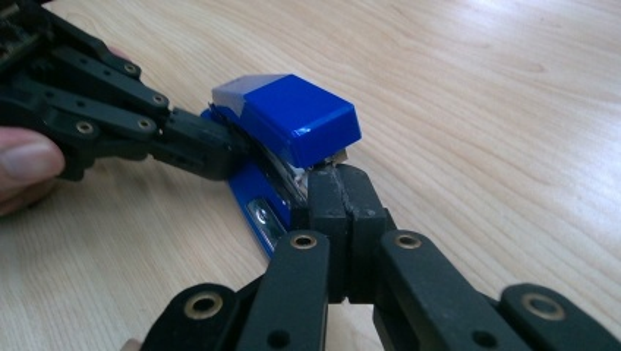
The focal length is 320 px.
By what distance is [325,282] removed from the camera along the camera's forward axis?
0.057 m

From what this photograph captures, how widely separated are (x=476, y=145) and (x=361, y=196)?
0.135 m

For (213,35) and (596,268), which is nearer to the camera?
(596,268)

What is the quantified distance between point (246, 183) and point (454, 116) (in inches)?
5.38

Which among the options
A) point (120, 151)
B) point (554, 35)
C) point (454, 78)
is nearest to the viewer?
point (120, 151)

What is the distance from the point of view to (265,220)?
0.471 ft

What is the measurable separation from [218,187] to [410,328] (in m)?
0.141

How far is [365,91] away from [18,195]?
0.207 m

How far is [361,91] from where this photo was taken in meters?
0.222

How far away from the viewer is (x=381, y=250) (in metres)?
0.070

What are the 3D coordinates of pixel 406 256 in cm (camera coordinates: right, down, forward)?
(2.0, 1.7, 6.5)

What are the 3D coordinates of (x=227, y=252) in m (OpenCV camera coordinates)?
(-0.040, 0.038, 0.156)

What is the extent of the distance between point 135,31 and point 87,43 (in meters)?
0.183

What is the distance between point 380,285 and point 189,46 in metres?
0.271

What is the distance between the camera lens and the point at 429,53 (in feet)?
0.799

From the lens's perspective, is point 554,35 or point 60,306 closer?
point 60,306

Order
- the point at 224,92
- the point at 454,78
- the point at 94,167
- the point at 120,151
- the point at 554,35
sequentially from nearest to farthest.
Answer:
1. the point at 120,151
2. the point at 224,92
3. the point at 94,167
4. the point at 454,78
5. the point at 554,35

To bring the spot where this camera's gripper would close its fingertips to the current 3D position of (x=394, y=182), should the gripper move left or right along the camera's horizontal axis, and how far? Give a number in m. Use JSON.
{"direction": "right", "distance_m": 0.038}

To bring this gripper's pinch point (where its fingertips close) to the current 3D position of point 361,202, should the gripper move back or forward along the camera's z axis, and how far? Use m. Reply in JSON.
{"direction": "back", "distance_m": 0.032}

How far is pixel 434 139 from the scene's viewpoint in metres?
0.191

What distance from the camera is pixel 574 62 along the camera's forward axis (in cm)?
22.7

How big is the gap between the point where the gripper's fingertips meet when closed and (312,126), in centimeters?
2.8

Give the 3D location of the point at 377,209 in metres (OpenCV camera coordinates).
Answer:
(0.016, 0.008, 0.077)

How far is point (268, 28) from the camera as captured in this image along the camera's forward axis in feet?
0.927

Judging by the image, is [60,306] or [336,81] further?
[336,81]

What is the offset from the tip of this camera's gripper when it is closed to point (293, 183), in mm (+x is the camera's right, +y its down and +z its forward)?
(-16, -3, 20)

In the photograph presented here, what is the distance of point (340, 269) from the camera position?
7.7 cm
